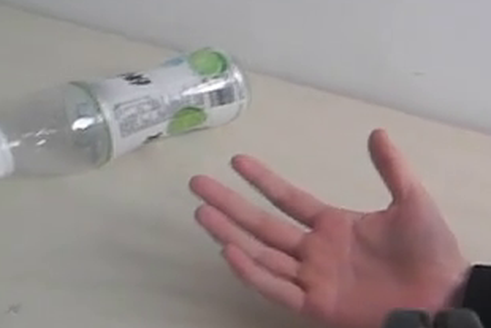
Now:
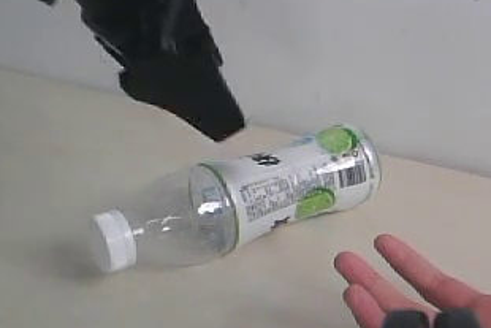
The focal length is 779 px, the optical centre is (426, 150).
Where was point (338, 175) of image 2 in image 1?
[208, 95]
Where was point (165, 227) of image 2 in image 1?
[41, 140]
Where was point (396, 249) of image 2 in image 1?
[250, 168]
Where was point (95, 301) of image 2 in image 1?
out of view
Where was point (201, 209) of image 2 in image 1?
[75, 125]
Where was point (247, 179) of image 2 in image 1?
[120, 98]
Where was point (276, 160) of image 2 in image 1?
[147, 81]
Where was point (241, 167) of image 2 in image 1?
[113, 86]
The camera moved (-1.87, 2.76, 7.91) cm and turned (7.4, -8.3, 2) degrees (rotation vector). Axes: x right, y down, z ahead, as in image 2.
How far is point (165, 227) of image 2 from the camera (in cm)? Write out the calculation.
In image 1: (41, 140)
Lens distortion: small
Without the rotation = (41, 140) rotated by (-7.4, 8.3, -2) degrees = (172, 250)
Shift in y = 250 − 227 = 23 px
Pixels from centre = 250 − 150 = 100 px
Depth = (focal length × move down − pixels from centre × move ahead) ÷ shift = (779 × 2.76 − 100 × 7.91) ÷ 23 = (2150.04 − 791) ÷ 23 = 1359.04 ÷ 23 = 59.1 cm
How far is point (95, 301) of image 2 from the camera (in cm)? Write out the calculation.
In image 1: out of view, so can't triangulate
Depth by eye ≈ 53.9 cm
